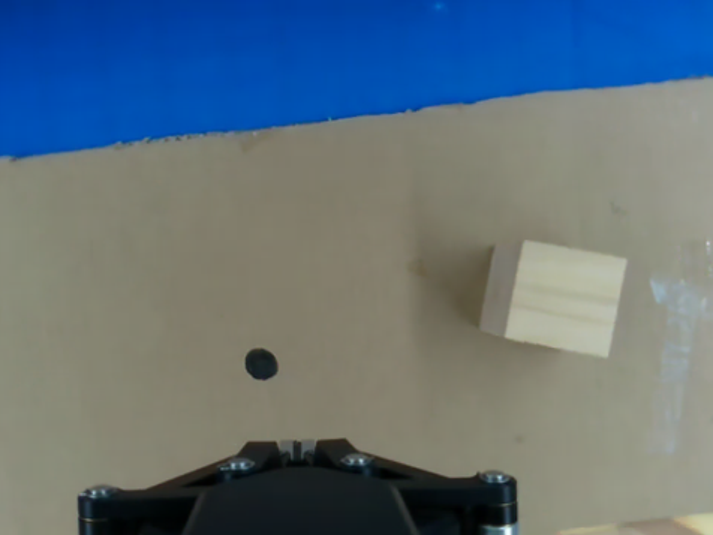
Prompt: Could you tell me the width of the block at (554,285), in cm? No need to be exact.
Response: It's about 8 cm across.

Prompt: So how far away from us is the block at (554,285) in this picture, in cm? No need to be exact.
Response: It's about 39 cm away.

